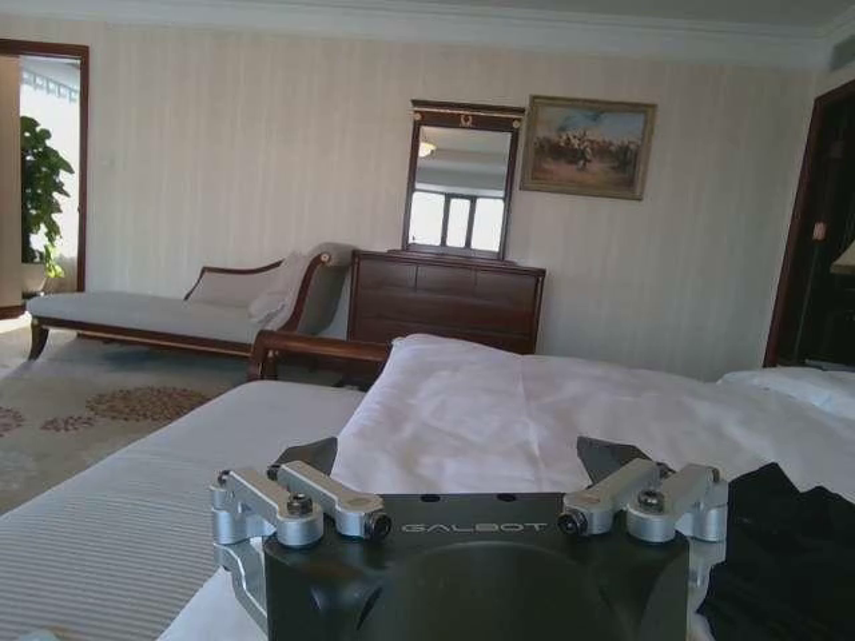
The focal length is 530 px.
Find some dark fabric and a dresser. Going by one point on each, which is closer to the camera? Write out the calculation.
Dark fabric: pixel (782, 586), depth ≈ 42.0 cm
Dresser: pixel (405, 293), depth ≈ 309.9 cm
Depths: 42.0 < 309.9
Closer: dark fabric
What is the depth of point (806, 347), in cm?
322.1
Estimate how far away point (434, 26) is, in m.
3.35
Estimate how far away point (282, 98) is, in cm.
348.7
